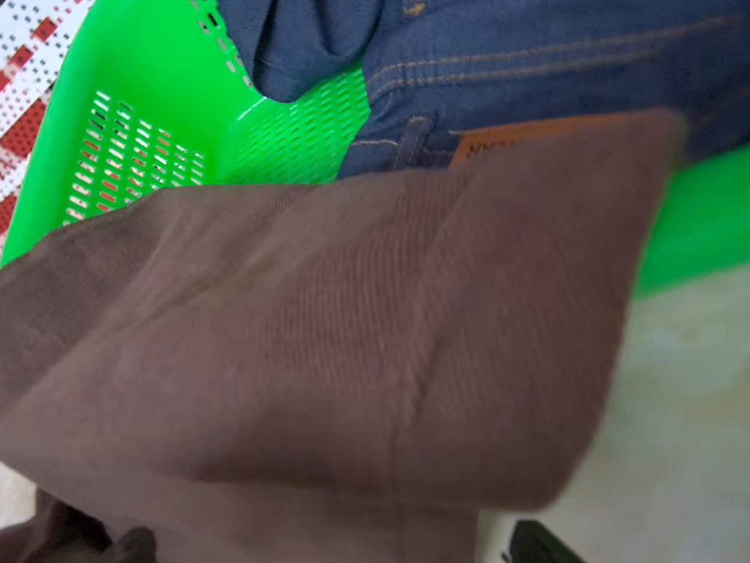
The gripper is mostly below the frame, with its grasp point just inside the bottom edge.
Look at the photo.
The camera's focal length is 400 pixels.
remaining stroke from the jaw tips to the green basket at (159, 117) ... 22.1 centimeters
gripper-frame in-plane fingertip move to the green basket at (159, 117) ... left by 11.1 centimeters, up by 9.2 centimeters
